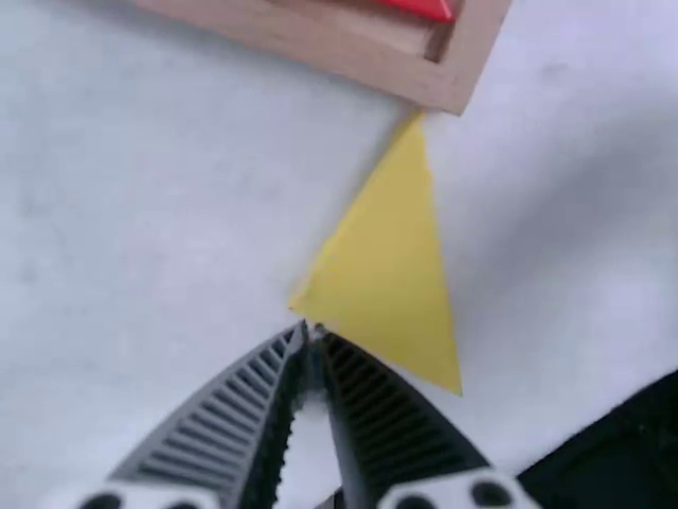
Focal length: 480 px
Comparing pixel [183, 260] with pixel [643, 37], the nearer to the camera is pixel [643, 37].
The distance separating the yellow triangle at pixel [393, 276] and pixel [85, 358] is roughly 113 mm.
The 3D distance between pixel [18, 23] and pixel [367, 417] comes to 131 mm.
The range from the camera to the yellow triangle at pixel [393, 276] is 158 mm.
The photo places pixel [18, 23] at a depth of 123 mm.
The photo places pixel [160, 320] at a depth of 164 mm.
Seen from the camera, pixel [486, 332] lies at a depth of 166 mm.
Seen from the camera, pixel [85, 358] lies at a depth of 171 mm.
